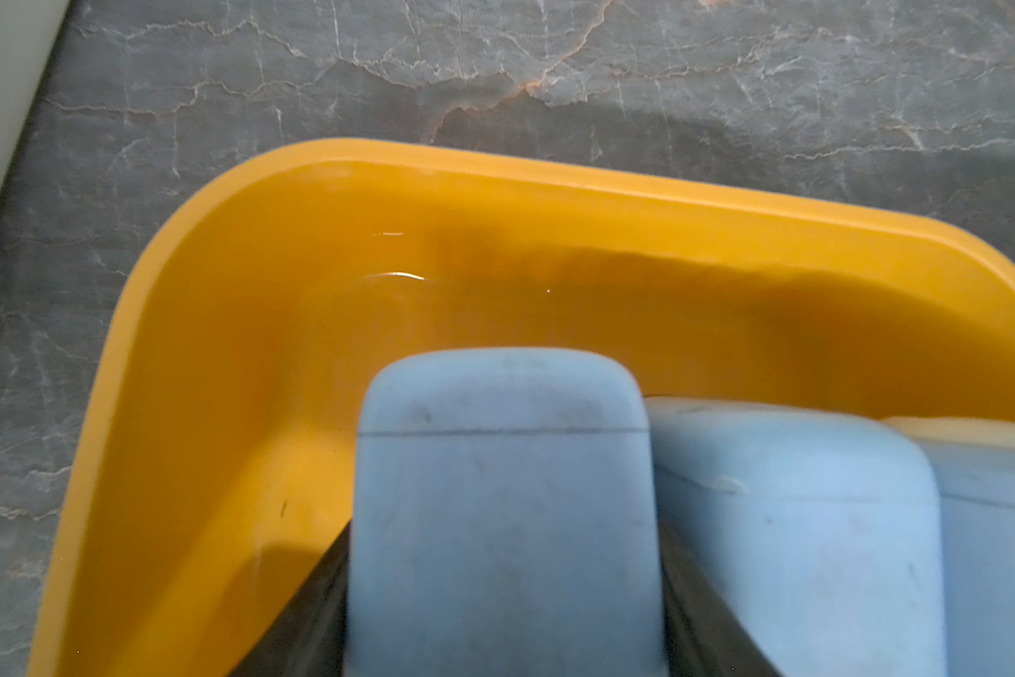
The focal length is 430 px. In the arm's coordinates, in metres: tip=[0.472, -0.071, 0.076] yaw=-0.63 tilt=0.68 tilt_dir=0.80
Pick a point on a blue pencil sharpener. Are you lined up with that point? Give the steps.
Blue pencil sharpener: at (502, 410)
Where the gripper would land if lowered vertically: (500, 545)
Error right in the image ~ -0.003 m
Error up in the image ~ 0.028 m
Image right, in the arm's axes = (cos(yaw), sin(yaw)) = (cos(-0.63), sin(-0.63)) = (0.808, -0.589)
Image up, in the arm's axes = (-sin(yaw), cos(yaw)) = (0.589, 0.808)
Move = error right * image right + error up * image up = -0.003 * (0.808, -0.589) + 0.028 * (0.589, 0.808) = (0.014, 0.024) m
New position = tip + move = (0.472, -0.071) + (0.014, 0.024) = (0.486, -0.047) m
Distance to move = sqrt(0.014**2 + 0.024**2) = 0.028 m
Lined up (within 0.02 m)? 0.028 >= 0.02, so no
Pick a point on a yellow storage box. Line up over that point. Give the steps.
Yellow storage box: at (348, 156)
Where the gripper would land if lowered vertically: (500, 545)
Error right in the image ~ -0.037 m
Error up in the image ~ 0.085 m
Image right, in the arm's axes = (cos(yaw), sin(yaw)) = (cos(-0.63), sin(-0.63)) = (0.808, -0.589)
Image up, in the arm's axes = (-sin(yaw), cos(yaw)) = (0.589, 0.808)
Move = error right * image right + error up * image up = -0.037 * (0.808, -0.589) + 0.085 * (0.589, 0.808) = (0.020, 0.090) m
New position = tip + move = (0.472, -0.071) + (0.020, 0.090) = (0.492, 0.019) m
Distance to move = sqrt(0.020**2 + 0.090**2) = 0.092 m
Already lined up (within 0.02 m)? 0.092 >= 0.02, so no
